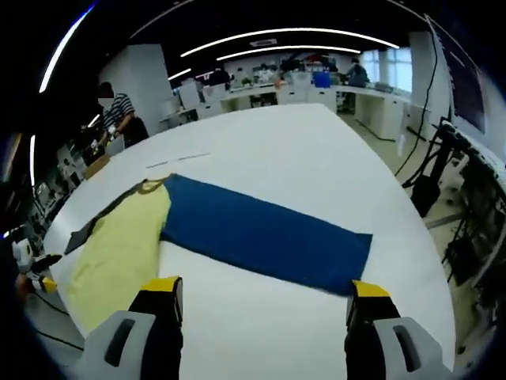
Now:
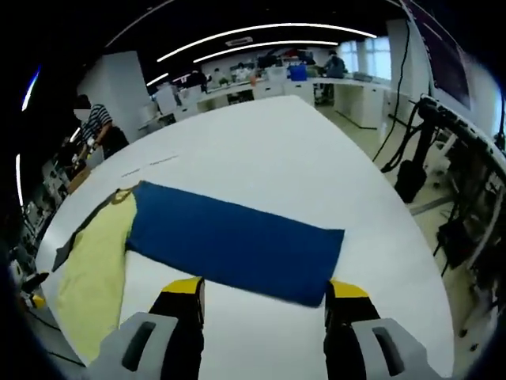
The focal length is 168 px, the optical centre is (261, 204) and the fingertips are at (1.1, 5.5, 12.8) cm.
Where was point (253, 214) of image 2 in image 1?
[287, 214]
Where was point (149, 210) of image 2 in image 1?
[184, 203]
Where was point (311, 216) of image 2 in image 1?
[337, 218]
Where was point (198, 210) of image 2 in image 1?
[234, 206]
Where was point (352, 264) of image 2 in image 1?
[375, 267]
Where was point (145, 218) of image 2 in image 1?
[181, 211]
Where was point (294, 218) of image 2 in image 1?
[326, 219]
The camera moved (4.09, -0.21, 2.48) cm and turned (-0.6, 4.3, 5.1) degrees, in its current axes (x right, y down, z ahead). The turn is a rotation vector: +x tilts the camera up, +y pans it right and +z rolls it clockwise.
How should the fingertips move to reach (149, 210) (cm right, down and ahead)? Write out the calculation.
In image 1: (184, 203)
Lens distortion: too large to triangulate
Depth by eye ≈ 26.4 cm
Right of the camera ≈ -21.2 cm
Down from the camera ≈ 1.3 cm
From the fingertips = (right, down, depth) - fingertips = (-21.2, 1.3, 26.4) - (1.1, 5.5, 12.8) = (-22.3, -4.2, 13.6) cm
Between the fingers? no
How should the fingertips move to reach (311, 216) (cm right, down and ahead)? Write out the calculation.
In image 1: (337, 218)
Lens distortion: too large to triangulate
Depth by eye ≈ 20.0 cm
Right of the camera = (x - centre x) · depth / focal length = (311 - 261) · 20.0 / 168 = 6.0 cm
Down from the camera = (y - centre y) · depth / focal length = (216 - 204) · 20.0 / 168 = 1.4 cm
From the fingertips = (right, down, depth) - fingertips = (6.0, 1.4, 20.0) - (1.1, 5.5, 12.8) = (4.9, -4.1, 7.2) cm
Between the fingers? no
